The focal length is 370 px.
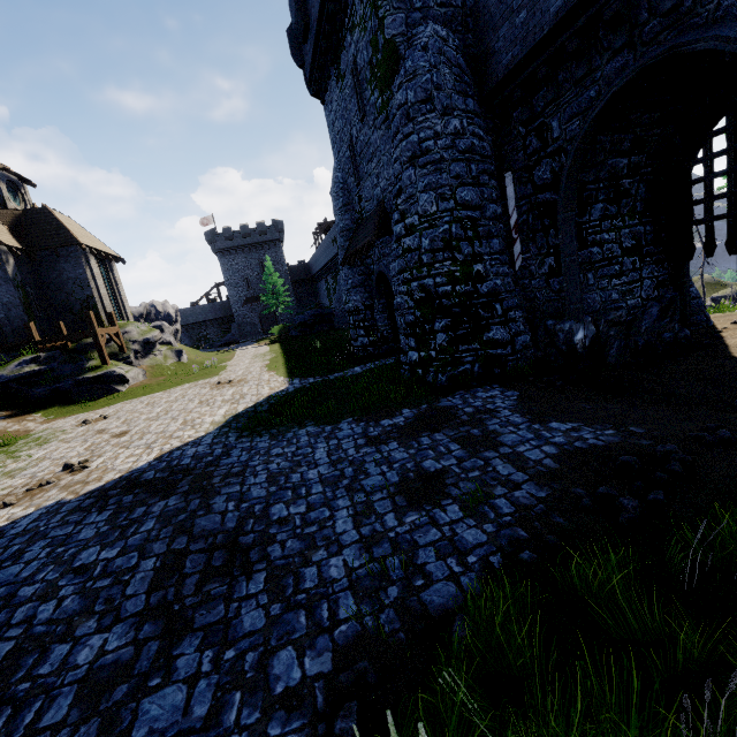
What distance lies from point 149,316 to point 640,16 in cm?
3640

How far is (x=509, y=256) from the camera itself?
12.7 meters

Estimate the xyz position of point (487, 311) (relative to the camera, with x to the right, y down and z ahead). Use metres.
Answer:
(3.58, -1.71, 11.06)

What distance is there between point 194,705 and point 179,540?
2.63 m

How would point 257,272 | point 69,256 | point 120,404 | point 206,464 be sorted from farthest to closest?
1. point 257,272
2. point 69,256
3. point 120,404
4. point 206,464

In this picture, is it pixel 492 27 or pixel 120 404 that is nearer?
pixel 492 27

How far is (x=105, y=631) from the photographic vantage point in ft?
14.0

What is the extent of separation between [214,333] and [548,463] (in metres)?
62.8

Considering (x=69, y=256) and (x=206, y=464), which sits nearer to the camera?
(x=206, y=464)

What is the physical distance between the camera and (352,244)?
1744cm

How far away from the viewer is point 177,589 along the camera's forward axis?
474 cm

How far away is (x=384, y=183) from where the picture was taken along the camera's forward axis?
13.8 metres

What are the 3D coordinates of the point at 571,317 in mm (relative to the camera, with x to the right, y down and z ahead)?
(5895, -1486, 10688)

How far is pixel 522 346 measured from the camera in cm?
1171

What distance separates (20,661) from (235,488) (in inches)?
131

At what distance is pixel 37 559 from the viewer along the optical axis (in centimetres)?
557

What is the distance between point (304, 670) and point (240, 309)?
196 feet

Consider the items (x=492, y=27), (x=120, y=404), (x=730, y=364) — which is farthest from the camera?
(x=120, y=404)

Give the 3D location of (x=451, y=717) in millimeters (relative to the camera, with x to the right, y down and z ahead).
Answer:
(616, 2580, 2721)

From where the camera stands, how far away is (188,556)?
5.25 metres

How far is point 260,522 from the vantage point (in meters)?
5.88

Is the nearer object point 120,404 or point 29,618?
point 29,618

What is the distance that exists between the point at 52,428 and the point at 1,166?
72.1ft
